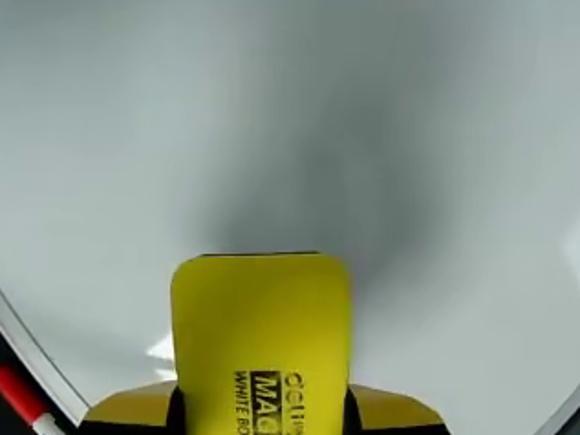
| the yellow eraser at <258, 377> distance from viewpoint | 90 mm |
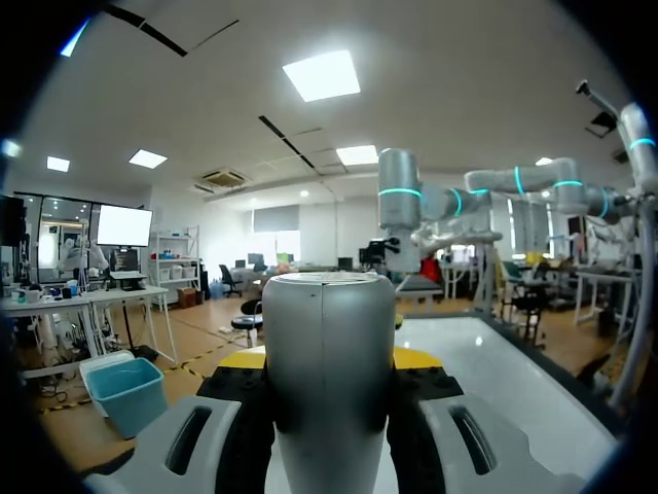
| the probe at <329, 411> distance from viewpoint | 65 mm |
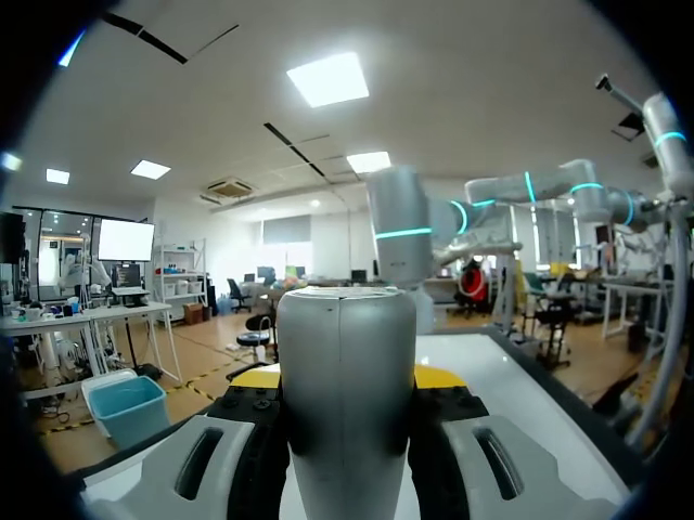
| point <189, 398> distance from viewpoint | 1275 mm |
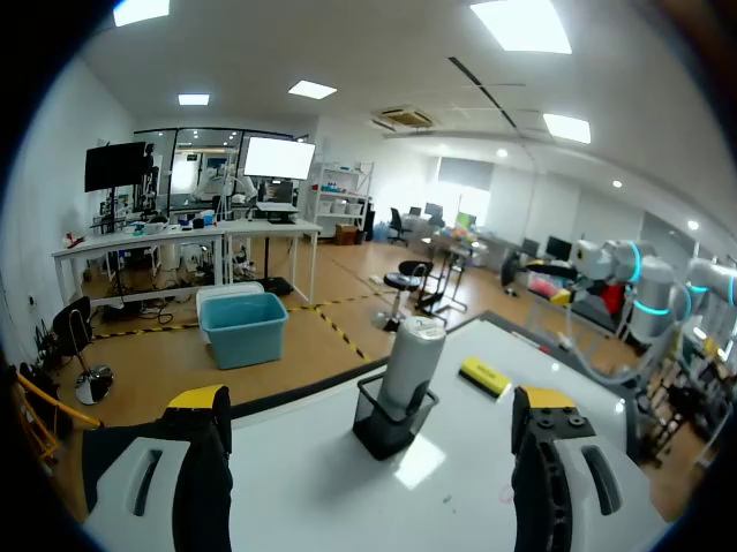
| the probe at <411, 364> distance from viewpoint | 219 mm |
